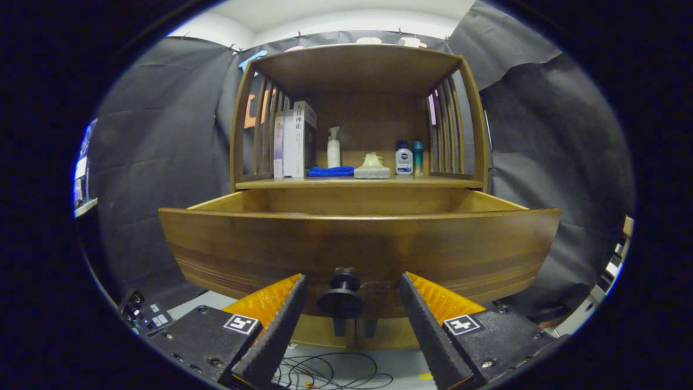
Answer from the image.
(1) distance from camera to the slim teal bottle at pixel (x=418, y=157) in millimetres? Roughly is fine. Digits only.
Solution: 648
(2) depth check: the surface at (x=502, y=155) vs the folded blue cloth at pixel (x=331, y=172), which is farther
Solution: surface at (x=502, y=155)
(3) Estimate the real-world distance between the folded blue cloth at pixel (x=331, y=172) and the slatted-sided shelf hood at pixel (x=358, y=67). (in millimetres) Roughly is fine. Digits only.
Solution: 372
(4) Range to the surface at (x=309, y=100) in millimetres? Roughly is fine. Digits only.
Solution: 666
(5) What is the distance between the camera and the slatted-sided shelf hood at pixel (x=358, y=67) in millimetres? Roughly is fine. Digits only.
Solution: 439
